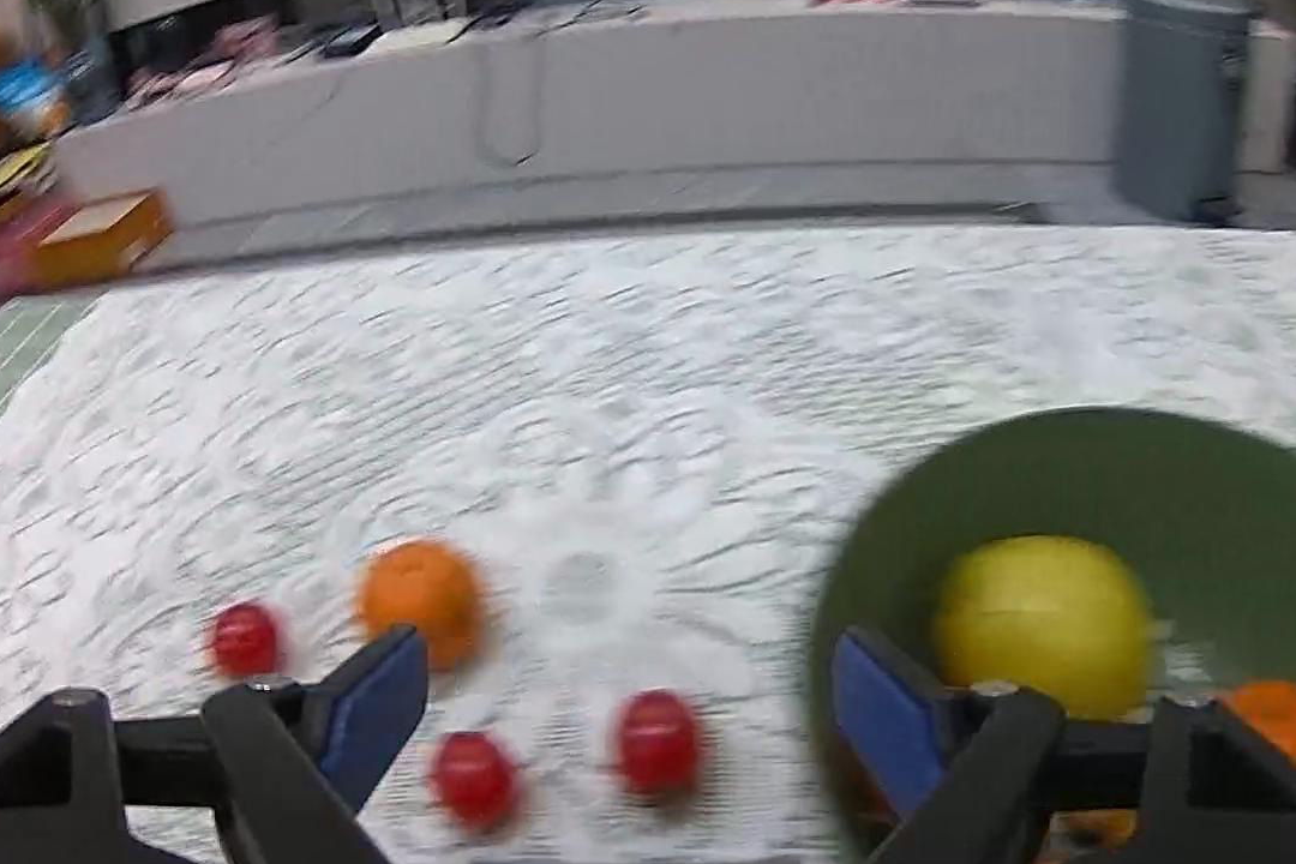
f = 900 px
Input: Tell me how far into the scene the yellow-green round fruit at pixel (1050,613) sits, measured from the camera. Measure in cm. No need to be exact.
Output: It's roughly 23 cm from the lens.
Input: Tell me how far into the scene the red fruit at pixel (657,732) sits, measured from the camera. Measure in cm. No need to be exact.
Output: It's roughly 26 cm from the lens.
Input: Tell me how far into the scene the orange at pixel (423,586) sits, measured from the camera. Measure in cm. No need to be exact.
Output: It's roughly 30 cm from the lens.
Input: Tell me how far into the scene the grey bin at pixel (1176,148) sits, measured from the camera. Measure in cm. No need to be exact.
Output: It's roughly 132 cm from the lens.
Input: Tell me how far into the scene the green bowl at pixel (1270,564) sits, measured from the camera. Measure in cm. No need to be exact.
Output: It's roughly 24 cm from the lens.
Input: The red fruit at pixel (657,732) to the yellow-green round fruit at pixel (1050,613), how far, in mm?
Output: Around 119 mm.
